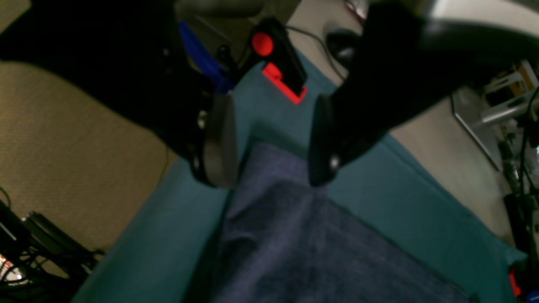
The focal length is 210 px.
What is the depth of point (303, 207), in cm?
21.3
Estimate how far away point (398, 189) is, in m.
0.318
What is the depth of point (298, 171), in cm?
22.2
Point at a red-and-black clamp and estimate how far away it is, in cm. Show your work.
Pixel: (270, 44)
Endpoints: (250, 43), (304, 70)
Size in pixels = sqrt((304 - 250)^2 + (70 - 43)^2) = 60 px
Real size: about 6.9 cm
Depth = focal length * real size / size in pixels = 210 * 6.9 / 60 = 24.1 cm
